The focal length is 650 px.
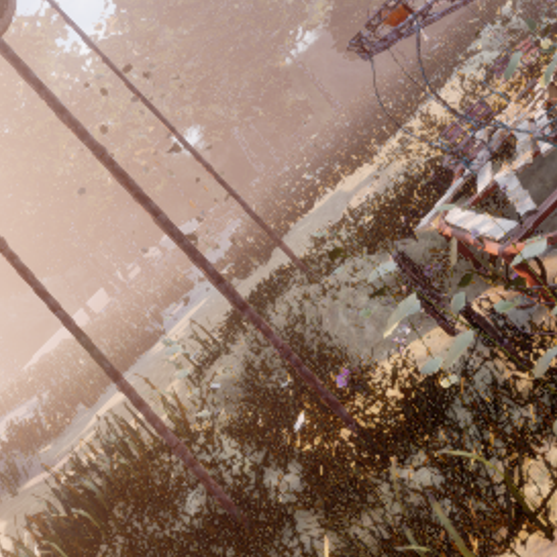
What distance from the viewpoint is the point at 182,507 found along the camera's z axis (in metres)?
11.3

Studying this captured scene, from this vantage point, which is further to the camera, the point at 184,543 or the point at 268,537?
the point at 184,543

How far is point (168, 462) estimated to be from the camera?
12042mm

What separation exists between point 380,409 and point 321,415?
2.50m

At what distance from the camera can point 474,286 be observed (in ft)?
41.8

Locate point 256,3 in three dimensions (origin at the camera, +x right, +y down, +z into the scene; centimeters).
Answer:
(-200, -2641, 5946)

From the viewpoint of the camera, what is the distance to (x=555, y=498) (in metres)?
7.09

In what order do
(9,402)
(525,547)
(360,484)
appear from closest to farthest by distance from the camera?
(525,547) → (360,484) → (9,402)

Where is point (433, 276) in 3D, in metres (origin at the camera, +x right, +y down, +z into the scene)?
(2.86, -0.20, 13.66)

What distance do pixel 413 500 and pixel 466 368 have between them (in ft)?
7.02

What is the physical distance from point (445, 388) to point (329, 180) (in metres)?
20.4

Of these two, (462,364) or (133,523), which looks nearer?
(462,364)

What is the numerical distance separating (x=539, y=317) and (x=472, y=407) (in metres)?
2.07

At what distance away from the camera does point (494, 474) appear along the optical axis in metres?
7.37

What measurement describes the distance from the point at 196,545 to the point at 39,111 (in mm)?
69600

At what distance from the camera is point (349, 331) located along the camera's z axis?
47.4 feet

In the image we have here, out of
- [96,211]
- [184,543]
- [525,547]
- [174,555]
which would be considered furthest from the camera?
[96,211]

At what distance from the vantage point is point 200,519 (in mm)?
11064

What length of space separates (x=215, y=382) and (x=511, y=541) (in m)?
10.0

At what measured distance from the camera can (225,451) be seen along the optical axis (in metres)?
12.1

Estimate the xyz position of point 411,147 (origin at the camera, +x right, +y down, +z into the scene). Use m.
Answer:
(4.28, -4.51, 22.50)

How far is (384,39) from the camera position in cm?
950
